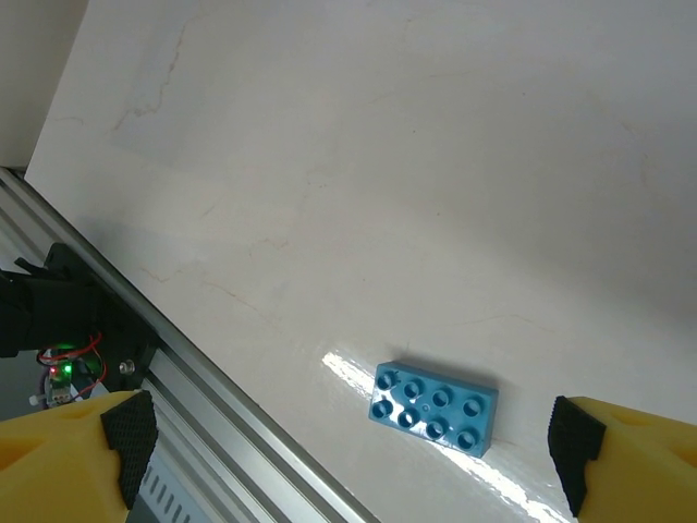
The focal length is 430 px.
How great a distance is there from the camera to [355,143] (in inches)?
11.29

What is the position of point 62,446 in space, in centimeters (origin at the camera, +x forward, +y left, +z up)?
(6.6, 4.5, -2.9)

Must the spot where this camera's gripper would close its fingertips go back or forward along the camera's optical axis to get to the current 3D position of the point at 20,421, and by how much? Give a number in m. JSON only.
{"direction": "back", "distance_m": 0.019}

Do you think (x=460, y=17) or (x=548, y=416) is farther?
(x=460, y=17)

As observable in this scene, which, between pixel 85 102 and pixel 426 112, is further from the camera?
pixel 85 102

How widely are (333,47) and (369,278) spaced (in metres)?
0.17

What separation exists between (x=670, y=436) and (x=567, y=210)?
0.17 meters

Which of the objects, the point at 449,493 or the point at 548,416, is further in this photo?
the point at 449,493

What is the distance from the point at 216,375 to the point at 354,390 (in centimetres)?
12.4

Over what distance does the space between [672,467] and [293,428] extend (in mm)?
253

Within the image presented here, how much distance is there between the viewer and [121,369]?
361mm

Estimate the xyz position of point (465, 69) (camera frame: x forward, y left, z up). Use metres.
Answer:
(0.254, -0.071, 0.115)

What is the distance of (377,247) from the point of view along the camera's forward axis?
0.886 feet

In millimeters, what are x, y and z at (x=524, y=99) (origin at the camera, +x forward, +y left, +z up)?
(235, -98, 90)

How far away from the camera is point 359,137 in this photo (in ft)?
0.94

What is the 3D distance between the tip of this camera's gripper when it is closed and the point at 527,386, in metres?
0.16

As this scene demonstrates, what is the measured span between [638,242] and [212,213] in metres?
0.29

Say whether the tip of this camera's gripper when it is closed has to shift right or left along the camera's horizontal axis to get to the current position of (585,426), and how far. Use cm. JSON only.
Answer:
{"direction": "right", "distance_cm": 4.4}

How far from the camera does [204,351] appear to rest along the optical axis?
1.101 ft

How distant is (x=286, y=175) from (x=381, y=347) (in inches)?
5.59

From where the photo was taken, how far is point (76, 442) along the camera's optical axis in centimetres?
6.9

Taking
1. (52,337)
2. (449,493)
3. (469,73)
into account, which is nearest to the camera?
(449,493)

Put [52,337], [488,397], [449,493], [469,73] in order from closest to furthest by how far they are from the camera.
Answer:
[488,397]
[449,493]
[469,73]
[52,337]

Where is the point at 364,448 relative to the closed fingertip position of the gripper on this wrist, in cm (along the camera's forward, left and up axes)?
(16.6, -0.9, -8.0)

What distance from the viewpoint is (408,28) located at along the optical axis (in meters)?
0.28

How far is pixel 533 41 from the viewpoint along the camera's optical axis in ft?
0.77

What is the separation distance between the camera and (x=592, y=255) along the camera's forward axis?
0.689 feet
